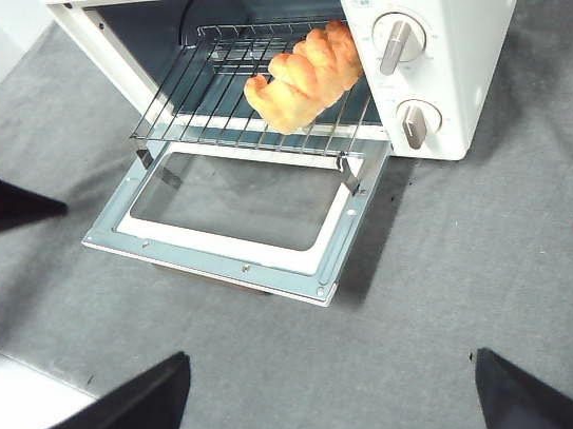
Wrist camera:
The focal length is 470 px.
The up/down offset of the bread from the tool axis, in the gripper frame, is 2.8 inches up.
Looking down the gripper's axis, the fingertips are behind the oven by 15.8 inches.
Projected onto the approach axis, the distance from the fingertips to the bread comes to 12.0 inches.
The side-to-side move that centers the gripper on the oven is 4.6 inches to the left.
